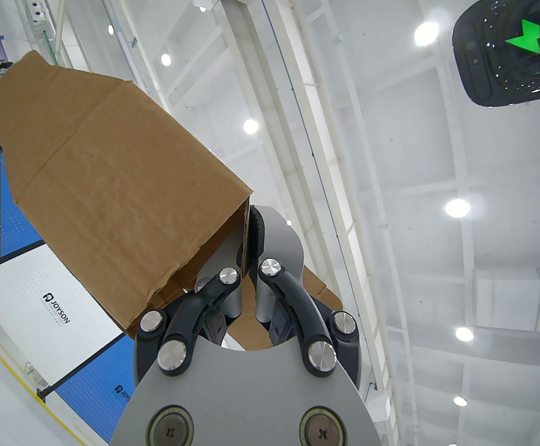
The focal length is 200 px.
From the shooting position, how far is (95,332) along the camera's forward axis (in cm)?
228.0

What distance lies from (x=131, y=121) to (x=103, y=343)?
10.551 feet

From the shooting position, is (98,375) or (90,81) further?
(98,375)

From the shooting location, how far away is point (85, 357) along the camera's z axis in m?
2.201

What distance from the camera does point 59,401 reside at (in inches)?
80.69

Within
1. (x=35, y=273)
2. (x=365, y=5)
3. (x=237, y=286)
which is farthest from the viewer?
(x=365, y=5)

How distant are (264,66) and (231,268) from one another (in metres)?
4.433

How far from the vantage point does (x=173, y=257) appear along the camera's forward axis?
8.5 cm

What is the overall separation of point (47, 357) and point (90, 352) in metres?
0.407

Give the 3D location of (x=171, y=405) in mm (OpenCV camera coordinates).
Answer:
(-20, 45, 46)

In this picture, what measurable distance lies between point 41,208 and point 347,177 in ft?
13.811

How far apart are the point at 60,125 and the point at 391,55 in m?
4.112

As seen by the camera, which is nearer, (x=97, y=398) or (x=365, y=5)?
(x=97, y=398)

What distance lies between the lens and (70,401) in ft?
6.761

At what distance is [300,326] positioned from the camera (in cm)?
6.5

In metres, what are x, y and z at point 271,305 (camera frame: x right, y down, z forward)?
(0.006, 0.038, 0.085)

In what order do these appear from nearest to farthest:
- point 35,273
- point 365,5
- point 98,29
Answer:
1. point 35,273
2. point 365,5
3. point 98,29

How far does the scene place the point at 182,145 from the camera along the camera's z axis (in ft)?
0.299

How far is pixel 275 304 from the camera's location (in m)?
0.081

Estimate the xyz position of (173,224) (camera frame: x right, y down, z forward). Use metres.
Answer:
(-0.036, 0.003, 0.088)

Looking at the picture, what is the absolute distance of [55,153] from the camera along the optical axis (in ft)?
0.300

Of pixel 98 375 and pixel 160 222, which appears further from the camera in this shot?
pixel 98 375

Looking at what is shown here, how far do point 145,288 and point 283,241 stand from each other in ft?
0.204
